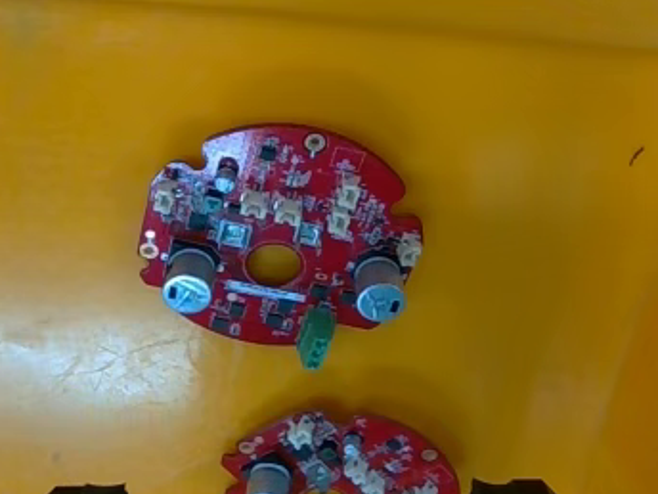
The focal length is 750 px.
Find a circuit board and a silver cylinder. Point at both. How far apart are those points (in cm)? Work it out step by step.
Circuit board: pixel (333, 205), depth ≈ 24.1 cm
Silver cylinder: pixel (190, 278), depth ≈ 23.8 cm
Gap in the image plane ≈ 5.1 cm
Depth gap = 24.1 − 23.8 = 0.3 cm
Straight-line distance = √(gap in the image plane² + depth gap²) = √(5.1² + 0.3²) = 5.1 cm
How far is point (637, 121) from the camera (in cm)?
25.1
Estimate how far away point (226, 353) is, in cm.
27.7
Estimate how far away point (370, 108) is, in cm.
24.3
